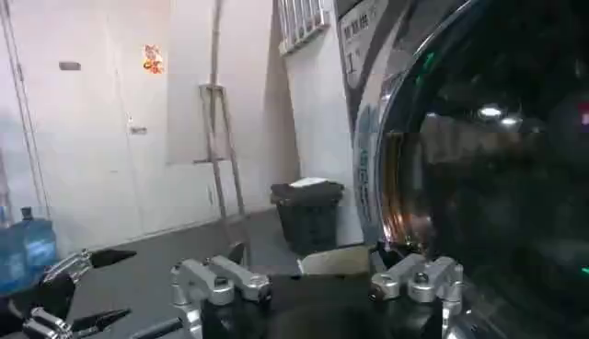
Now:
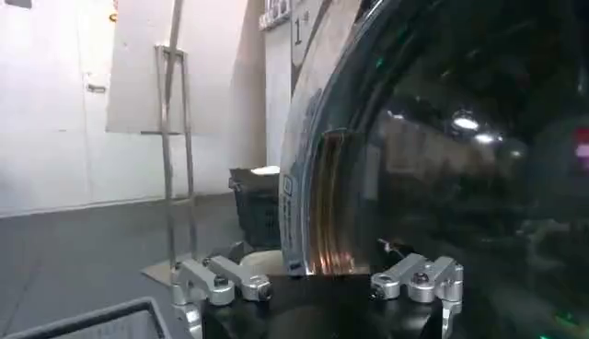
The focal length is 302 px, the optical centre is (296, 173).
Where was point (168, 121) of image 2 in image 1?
[216, 148]
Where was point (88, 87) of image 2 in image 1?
[131, 130]
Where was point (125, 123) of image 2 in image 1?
[181, 156]
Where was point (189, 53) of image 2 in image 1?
[226, 87]
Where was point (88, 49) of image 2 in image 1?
[128, 96]
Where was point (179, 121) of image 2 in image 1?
[224, 147]
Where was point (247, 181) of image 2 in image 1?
[289, 194]
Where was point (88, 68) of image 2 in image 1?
[129, 113]
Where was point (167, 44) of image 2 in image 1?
[209, 82]
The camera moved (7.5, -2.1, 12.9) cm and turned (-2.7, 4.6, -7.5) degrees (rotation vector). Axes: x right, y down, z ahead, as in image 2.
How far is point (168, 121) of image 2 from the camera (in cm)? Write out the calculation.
Same point in image 1: (216, 148)
Lens distortion: small
Without the rotation = (216, 148) rotated by (2.7, -4.6, 7.5) degrees = (194, 121)
Shift in x = 194 - 168 = 26 px
Pixels from centre = 194 - 296 = -102 px
Depth = (focal length * move right - pixels from centre * move ahead) / shift = (302 * 7.5 - (-102) * 12.9) / 26 = (2265 - (-1315.8)) / 26 = 3580.8 / 26 = 137.7 cm
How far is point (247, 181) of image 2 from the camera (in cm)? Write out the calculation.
Same point in image 1: (289, 194)
Lens distortion: small
Without the rotation = (289, 194) rotated by (2.7, -4.6, 7.5) degrees = (263, 177)
Shift in x = 263 - 247 = 16 px
Pixels from centre = 263 - 296 = -33 px
Depth = (focal length * move right - pixels from centre * move ahead) / shift = (302 * 7.5 - (-33) * 12.9) / 16 = (2265 - (-425.7)) / 16 = 2690.7 / 16 = 168.2 cm
